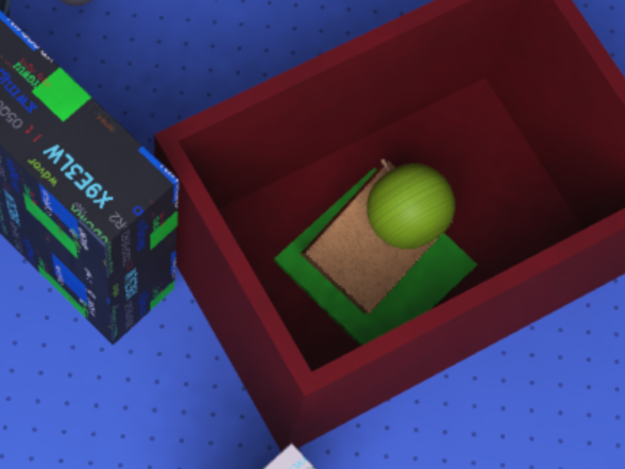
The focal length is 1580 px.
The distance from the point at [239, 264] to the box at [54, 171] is 13 cm.
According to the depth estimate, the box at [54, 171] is 97 cm from the camera.
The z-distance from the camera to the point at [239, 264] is 101 cm.
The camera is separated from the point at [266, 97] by 105 cm.
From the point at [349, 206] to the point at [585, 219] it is 19 cm.
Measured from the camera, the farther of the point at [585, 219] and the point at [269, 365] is the point at [585, 219].
